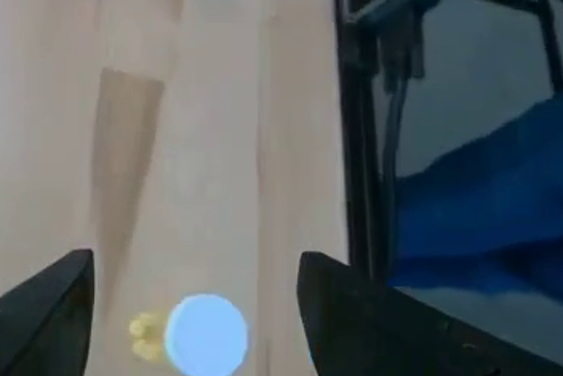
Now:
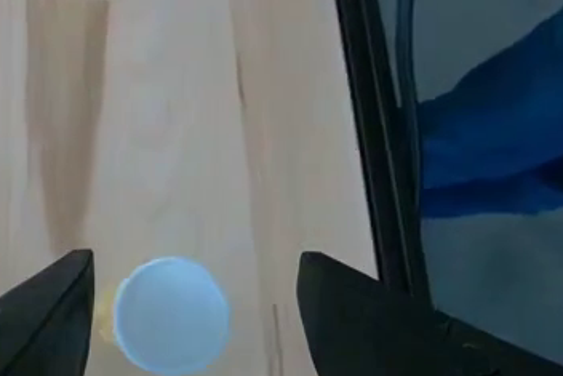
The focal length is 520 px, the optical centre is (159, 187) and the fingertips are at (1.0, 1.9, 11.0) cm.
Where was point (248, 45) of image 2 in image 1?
[268, 128]
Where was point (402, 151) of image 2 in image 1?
[380, 222]
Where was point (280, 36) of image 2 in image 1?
[294, 123]
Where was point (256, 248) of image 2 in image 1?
[261, 285]
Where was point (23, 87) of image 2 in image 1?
[92, 141]
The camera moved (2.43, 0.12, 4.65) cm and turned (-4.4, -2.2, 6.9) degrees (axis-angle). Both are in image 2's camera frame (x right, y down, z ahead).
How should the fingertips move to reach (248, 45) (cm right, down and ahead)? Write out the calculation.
In image 1: (268, 128)
Lens distortion: small
Without the rotation = (268, 128) rotated by (4.4, 2.2, -6.9) degrees = (280, 72)
Shift in x = 280 - 248 = 32 px
Pixels from centre = 280 - 159 = 121 px
Depth = (focal length * move right - pixels from centre * move ahead) / shift = (520 * 2.43 - 121 * 4.65) / 32 = (1263.6 - 562.65) / 32 = 700.95 / 32 = 21.9 cm
Right of the camera = (x - centre x) * depth / focal length = (248 - 159) * 21.9 / 520 = 3.7 cm
Down from the camera = (y - centre y) * depth / focal length = (45 - 187) * 21.9 / 520 = -6.0 cm
Offset = (right, down, depth) - fingertips = (3.7, -6.0, 21.9) - (1.0, 1.9, 11.0) = (2.7, -7.9, 10.9) cm
Between the fingers? no
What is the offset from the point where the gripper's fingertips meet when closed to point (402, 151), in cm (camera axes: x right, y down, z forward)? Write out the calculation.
In image 1: (380, 222)
Lens distortion: small
Without the rotation = (380, 222) rotated by (4.4, 2.2, -6.9) degrees = (404, 154)
Shift in y = 154 - 151 = 3 px, too small to triangulate
Depth: about 21.6 cm
Right of the camera = (x - centre x) * depth / focal length = (402 - 159) * 21.6 / 520 = 10.1 cm
Down from the camera = (y - centre y) * depth / focal length = (151 - 187) * 21.6 / 520 = -1.5 cm
Offset = (right, down, depth) - fingertips = (10.1, -1.5, 21.6) - (1.0, 1.9, 11.0) = (9.1, -3.4, 10.6) cm
Between the fingers? no
